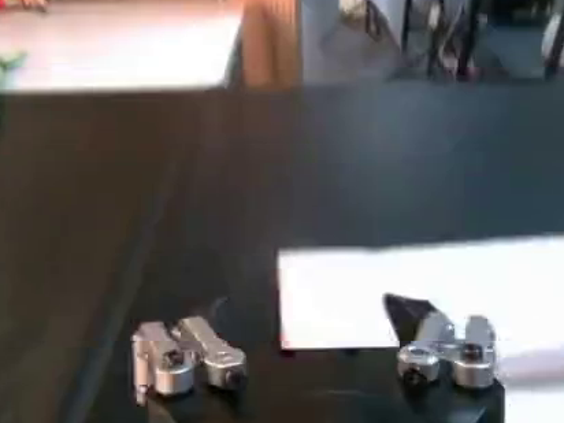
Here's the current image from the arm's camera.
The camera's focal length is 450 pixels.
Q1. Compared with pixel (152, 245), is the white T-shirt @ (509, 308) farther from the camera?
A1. No

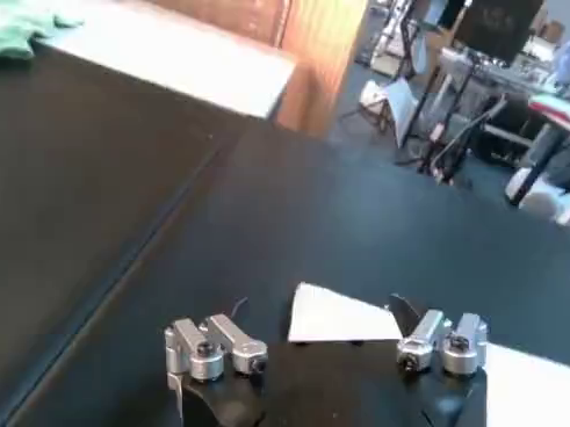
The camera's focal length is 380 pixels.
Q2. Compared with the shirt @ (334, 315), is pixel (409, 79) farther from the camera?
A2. Yes

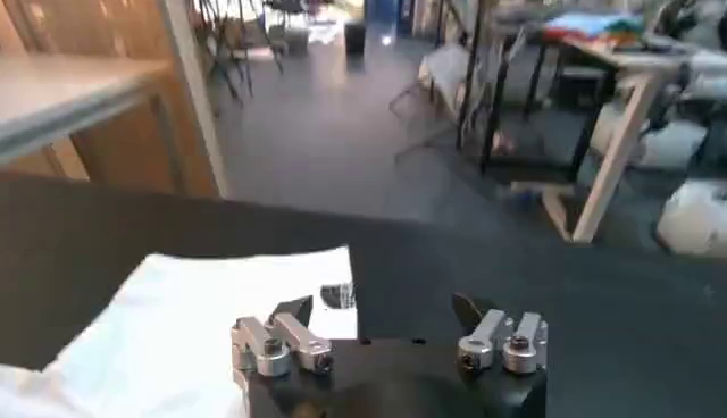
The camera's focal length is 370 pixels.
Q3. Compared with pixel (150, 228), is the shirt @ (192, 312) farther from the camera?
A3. No

